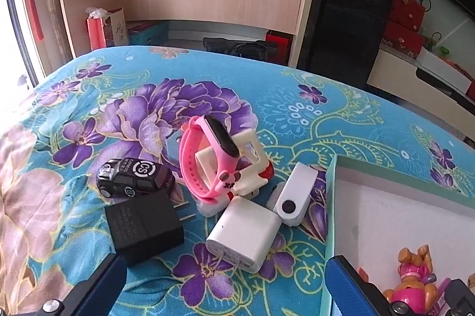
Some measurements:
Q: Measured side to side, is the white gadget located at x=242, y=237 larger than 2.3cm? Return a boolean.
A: True
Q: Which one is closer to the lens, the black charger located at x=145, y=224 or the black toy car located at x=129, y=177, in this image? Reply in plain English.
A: The black charger is closer to the camera.
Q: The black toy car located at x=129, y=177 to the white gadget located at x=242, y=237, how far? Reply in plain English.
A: roughly 10.1cm
